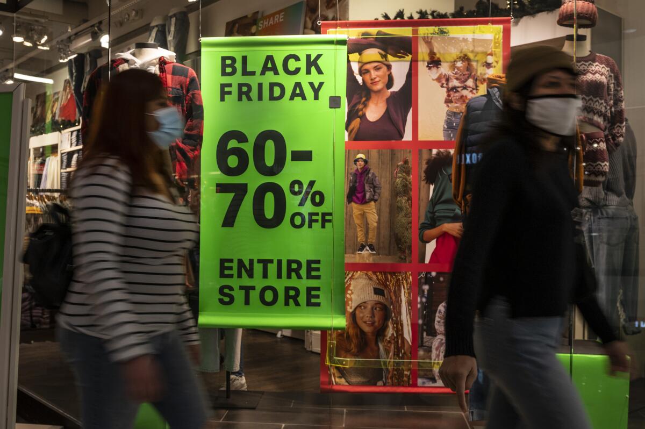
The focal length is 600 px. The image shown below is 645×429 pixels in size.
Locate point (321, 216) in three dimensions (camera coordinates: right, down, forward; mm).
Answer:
(-4, 9, 2777)

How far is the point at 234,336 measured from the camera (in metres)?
2.91

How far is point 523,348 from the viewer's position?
1155mm

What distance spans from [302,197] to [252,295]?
0.51 meters

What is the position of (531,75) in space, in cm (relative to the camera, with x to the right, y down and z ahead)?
(45, -30, 130)

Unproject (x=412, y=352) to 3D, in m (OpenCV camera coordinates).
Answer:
(0.46, 0.71, 3.07)

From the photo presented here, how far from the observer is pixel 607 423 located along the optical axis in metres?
2.45

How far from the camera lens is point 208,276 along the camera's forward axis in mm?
2820

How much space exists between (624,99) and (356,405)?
79.4 inches

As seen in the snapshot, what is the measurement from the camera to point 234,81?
2805 millimetres

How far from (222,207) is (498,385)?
6.00 feet

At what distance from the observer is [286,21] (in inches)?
115

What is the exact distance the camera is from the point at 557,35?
2.62m

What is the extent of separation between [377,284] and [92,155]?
1.99 metres

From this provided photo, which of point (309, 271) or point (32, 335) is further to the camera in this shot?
point (32, 335)

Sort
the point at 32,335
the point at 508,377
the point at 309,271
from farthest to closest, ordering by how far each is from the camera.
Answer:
the point at 32,335, the point at 309,271, the point at 508,377

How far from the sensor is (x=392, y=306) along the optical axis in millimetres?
3086

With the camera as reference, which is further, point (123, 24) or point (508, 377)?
point (123, 24)

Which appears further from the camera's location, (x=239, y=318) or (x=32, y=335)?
(x=32, y=335)

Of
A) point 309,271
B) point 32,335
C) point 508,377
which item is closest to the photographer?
point 508,377

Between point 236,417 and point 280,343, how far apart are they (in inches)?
17.2

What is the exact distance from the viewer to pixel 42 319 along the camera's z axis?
330 cm

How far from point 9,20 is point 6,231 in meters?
1.76
